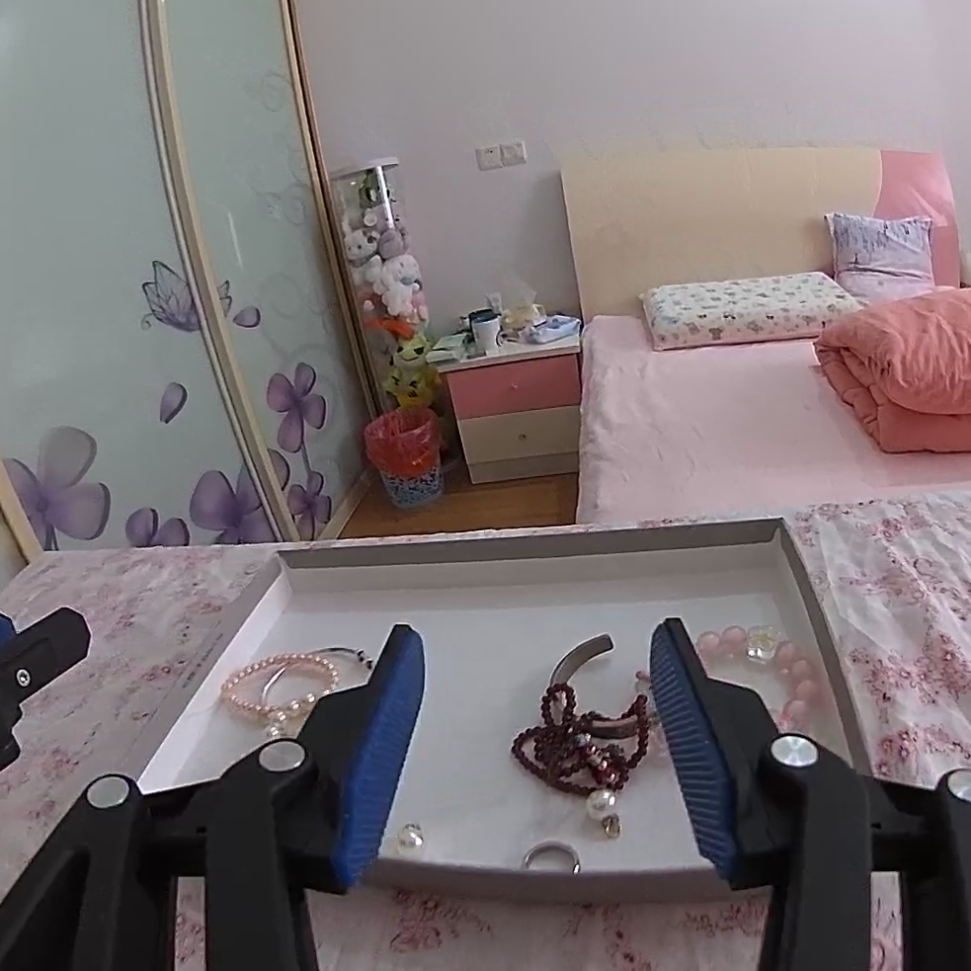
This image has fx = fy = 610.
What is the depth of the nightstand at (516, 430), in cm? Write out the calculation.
Real size ≈ 46.6 cm
Endpoints: (507, 343), (522, 478)
Size in the image = √((522 - 507)² + (478 - 343)²) = 136 px
Distance from the camera = focal length · real size / size in the image = 610 · 46.6 / 136 = 209.0 cm
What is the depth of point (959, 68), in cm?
152.9
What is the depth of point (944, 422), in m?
0.95
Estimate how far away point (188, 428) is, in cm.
132.8
